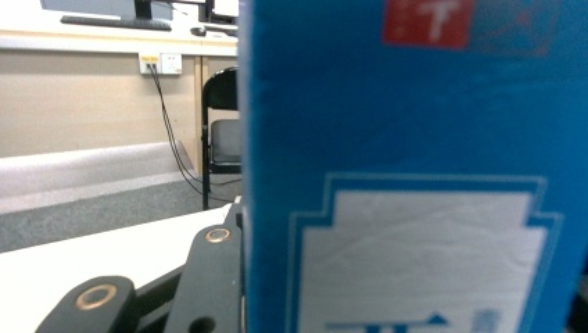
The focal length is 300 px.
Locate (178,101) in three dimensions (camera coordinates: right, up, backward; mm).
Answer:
(-524, 293, -1370)

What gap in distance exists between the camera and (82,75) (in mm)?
1149

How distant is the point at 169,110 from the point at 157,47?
0.892 feet

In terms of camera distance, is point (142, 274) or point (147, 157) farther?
point (147, 157)

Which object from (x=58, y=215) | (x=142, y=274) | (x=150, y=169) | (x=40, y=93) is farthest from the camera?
(x=150, y=169)

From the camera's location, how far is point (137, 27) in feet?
4.235

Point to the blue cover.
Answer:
[416,167]

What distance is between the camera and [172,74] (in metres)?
1.305

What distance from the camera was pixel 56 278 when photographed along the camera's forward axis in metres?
0.350

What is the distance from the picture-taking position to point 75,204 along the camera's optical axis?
1.346 m

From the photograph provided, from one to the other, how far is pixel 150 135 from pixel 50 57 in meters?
0.452

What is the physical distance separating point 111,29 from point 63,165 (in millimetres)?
618

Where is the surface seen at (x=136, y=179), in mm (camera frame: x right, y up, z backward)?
(-771, -68, -1476)

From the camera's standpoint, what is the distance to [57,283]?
0.343 meters

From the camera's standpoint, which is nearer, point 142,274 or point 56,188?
point 142,274

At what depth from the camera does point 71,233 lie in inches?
47.23

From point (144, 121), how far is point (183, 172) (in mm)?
336

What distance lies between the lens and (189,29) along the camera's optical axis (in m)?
1.407
